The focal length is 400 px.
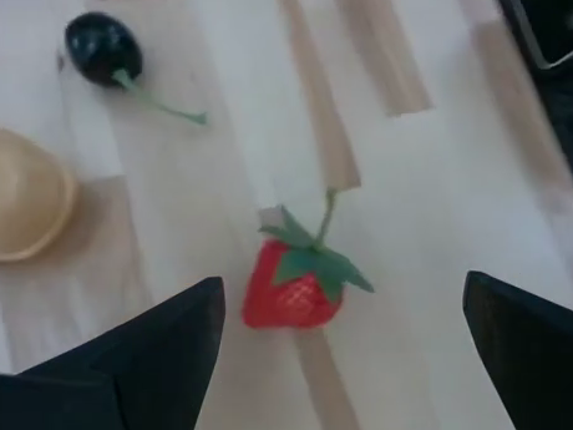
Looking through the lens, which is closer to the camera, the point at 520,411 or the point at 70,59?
the point at 520,411

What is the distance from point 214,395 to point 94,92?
4.73 inches

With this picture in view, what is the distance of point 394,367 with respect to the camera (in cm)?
14.7

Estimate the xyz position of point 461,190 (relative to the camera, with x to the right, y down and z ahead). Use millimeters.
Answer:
(74, -10, 167)

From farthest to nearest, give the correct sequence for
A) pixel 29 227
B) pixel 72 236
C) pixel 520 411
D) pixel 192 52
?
pixel 192 52 → pixel 72 236 → pixel 29 227 → pixel 520 411

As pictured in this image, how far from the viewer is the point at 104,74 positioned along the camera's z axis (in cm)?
14.5

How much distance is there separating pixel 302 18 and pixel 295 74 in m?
0.028

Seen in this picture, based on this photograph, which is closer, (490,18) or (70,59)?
(70,59)

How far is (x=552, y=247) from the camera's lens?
0.167 metres

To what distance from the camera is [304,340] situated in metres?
0.145

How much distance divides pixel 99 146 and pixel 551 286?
0.619 ft

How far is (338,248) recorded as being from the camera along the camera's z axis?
0.155 metres

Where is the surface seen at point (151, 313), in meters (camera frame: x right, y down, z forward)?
(-0.027, 0.020, 0.083)

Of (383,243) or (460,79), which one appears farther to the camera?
(460,79)

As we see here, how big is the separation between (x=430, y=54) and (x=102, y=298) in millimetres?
169

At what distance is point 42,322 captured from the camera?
137 mm

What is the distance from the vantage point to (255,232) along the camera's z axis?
152mm

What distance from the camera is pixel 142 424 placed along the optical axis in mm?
66

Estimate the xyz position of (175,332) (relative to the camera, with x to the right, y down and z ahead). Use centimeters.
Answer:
(-2.1, 2.2, 7.7)

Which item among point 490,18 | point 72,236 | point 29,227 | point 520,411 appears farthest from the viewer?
point 490,18

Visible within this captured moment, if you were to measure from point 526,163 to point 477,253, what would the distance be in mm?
50

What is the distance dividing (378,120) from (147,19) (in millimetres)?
103

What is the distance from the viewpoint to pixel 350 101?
17.0 cm
